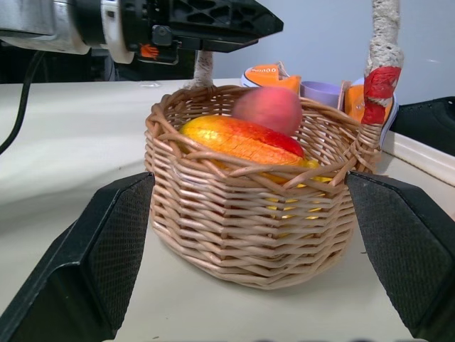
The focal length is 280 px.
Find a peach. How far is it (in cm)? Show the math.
Pixel: (272, 107)
Edge pixels: (242, 96), (301, 117)
Size in pixels = √((301 - 242)² + (117 - 96)²) = 63 px
Actual size ≈ 6.6 cm
Depth = focal length · actual size / size in pixels = 280 · 6.6 / 63 = 29.3 cm
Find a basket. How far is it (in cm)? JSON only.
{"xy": [254, 231], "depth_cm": 17.8}
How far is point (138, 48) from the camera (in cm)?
18.7
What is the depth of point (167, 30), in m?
0.177
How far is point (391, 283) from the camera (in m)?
0.075
